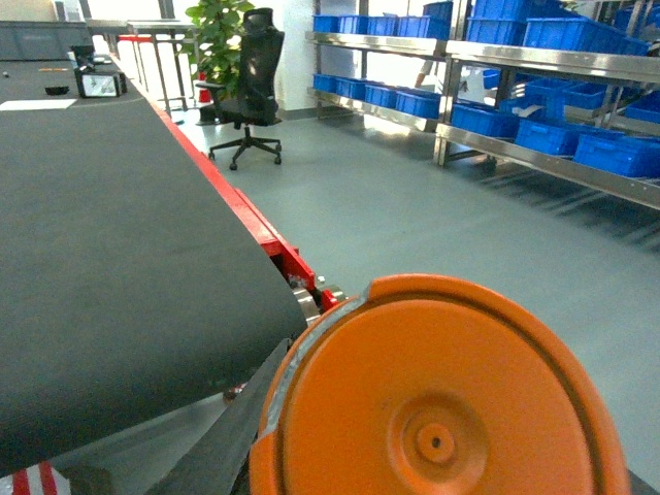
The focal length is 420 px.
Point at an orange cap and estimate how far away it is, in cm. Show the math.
Pixel: (443, 396)
Opposite edges: (272, 384), (592, 384)
Span in the image = 592 - 272 = 320 px
Real span ≈ 5.3 cm
Depth = focal length · real span / span in the image = 420 · 5.3 / 320 = 7.0 cm
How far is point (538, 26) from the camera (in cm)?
230.6
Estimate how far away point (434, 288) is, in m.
0.069
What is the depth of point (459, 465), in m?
0.068
